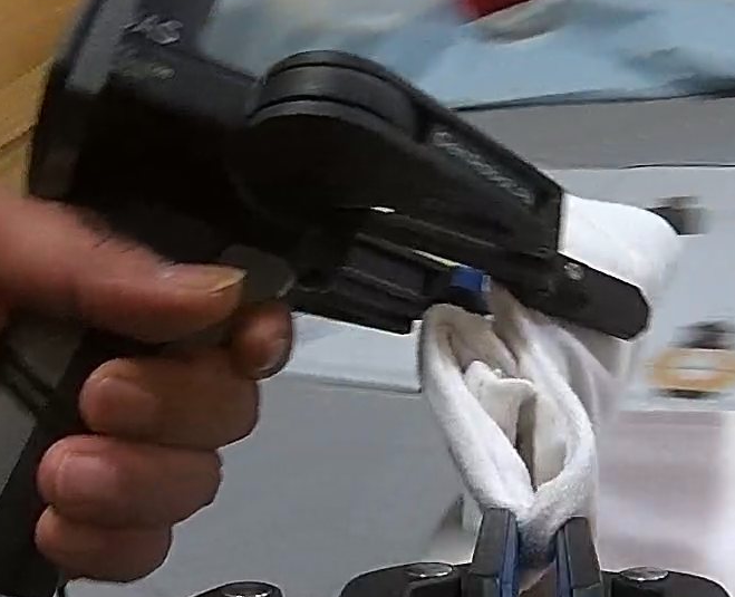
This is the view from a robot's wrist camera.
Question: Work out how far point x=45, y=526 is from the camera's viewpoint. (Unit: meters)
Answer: 0.17 m.

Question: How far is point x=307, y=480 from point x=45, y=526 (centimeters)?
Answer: 35 cm.

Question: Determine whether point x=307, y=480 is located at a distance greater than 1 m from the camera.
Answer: No.

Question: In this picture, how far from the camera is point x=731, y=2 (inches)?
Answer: 32 in.

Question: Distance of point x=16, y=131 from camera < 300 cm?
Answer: Yes.

